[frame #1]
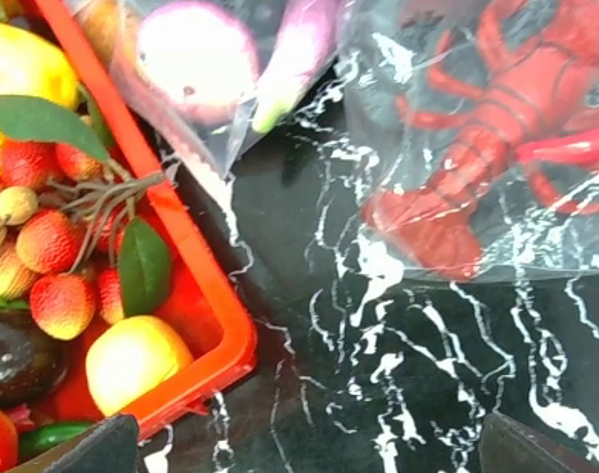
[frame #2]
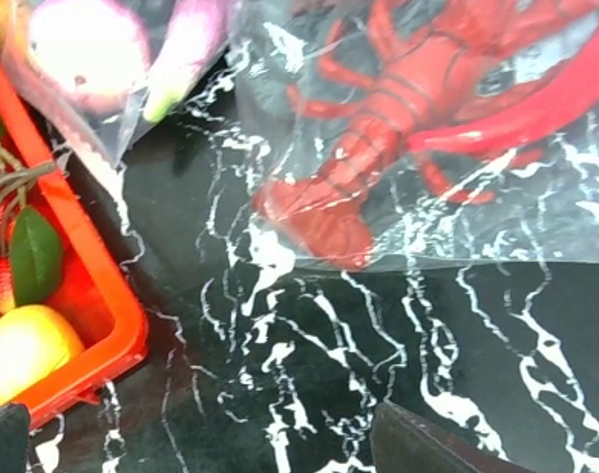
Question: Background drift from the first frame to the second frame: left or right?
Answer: Left.

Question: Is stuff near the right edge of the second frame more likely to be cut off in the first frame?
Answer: Yes.

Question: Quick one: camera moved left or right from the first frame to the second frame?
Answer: Right.

